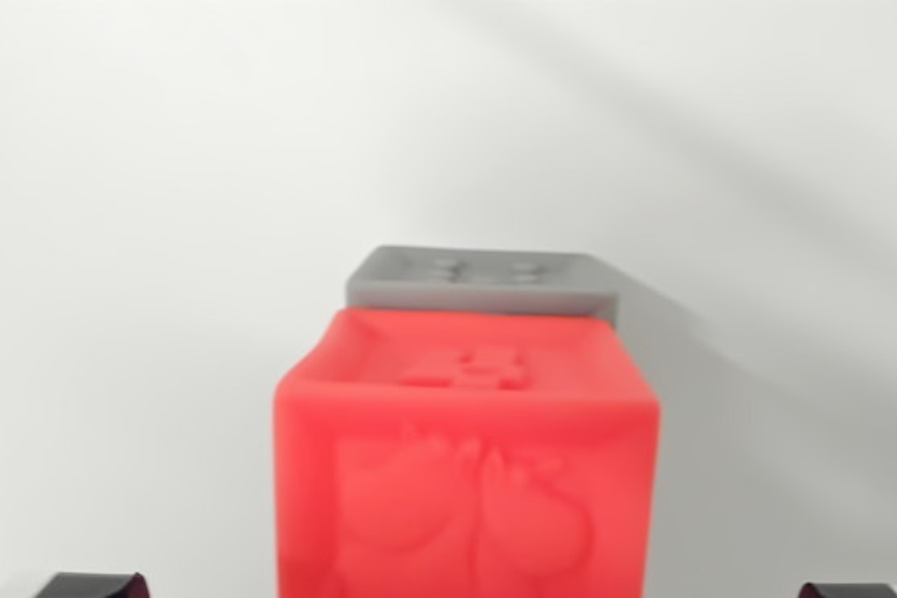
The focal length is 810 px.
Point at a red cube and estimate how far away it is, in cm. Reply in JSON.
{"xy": [466, 452], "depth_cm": 11.2}
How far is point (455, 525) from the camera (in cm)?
11.5
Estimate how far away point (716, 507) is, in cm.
22.3
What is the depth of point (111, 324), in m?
0.21
